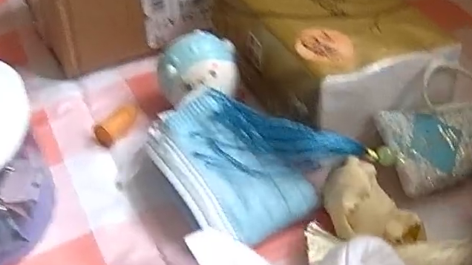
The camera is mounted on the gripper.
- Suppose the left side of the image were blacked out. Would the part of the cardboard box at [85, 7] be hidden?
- Yes
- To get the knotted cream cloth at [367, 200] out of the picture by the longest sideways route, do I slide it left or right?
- Left
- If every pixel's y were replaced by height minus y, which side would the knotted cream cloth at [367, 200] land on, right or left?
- Right
